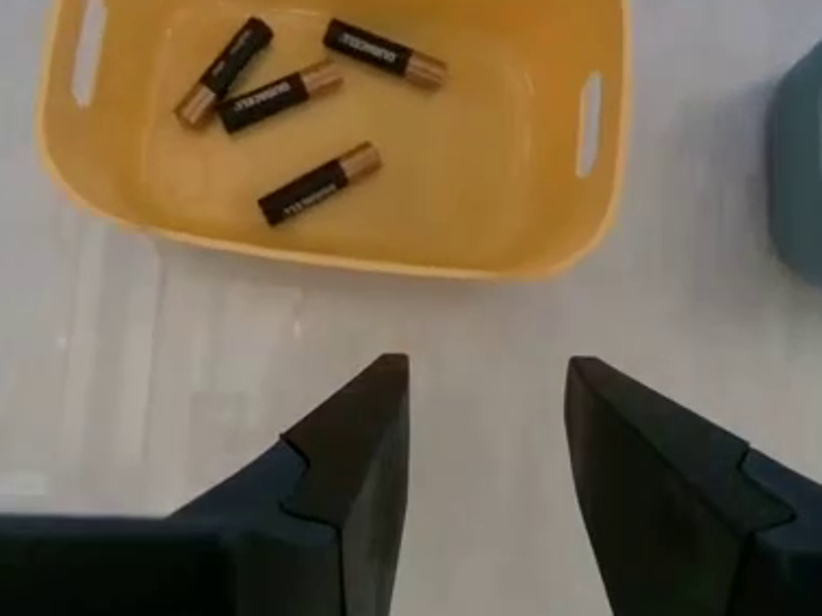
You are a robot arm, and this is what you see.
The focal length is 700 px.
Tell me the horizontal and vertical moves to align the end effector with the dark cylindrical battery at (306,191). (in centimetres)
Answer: left: 4.2 centimetres, up: 0.0 centimetres
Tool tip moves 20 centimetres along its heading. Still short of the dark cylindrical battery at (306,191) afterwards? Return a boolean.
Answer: false
